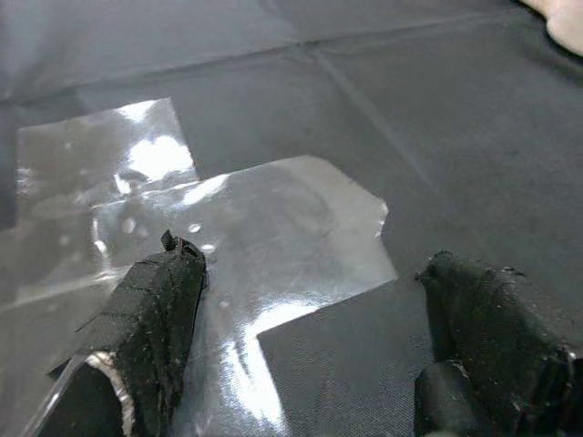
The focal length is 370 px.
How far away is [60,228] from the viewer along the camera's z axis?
5.10 inches

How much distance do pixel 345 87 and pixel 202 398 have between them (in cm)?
15.8

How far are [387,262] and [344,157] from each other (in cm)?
5.4

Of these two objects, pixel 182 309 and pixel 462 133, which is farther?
pixel 462 133

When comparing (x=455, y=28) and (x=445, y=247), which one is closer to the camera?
(x=445, y=247)

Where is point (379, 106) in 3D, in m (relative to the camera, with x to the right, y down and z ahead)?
(0.042, -0.057, 0.185)

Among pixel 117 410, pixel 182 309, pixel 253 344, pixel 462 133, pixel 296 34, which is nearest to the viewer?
pixel 117 410

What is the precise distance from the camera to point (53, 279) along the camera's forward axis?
0.382 ft

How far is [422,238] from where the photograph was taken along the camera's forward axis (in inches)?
5.36

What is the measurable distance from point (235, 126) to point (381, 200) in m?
0.07

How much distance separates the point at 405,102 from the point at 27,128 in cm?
17.5

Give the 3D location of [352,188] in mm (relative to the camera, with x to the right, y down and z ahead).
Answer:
(23, -12, 150)

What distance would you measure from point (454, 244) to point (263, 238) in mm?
69

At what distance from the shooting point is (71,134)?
0.526ft

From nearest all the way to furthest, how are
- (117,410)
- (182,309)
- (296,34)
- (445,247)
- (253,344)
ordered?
(117,410)
(182,309)
(253,344)
(445,247)
(296,34)

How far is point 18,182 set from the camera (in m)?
0.14

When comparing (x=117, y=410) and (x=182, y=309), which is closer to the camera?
(x=117, y=410)

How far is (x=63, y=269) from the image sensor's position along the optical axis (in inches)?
4.69

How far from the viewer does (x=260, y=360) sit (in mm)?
105

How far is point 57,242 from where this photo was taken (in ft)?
0.41

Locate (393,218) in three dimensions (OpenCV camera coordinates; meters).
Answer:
(0.037, 0.000, 0.140)

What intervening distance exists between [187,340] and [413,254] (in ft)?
0.26

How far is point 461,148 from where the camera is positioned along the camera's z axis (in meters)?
0.17
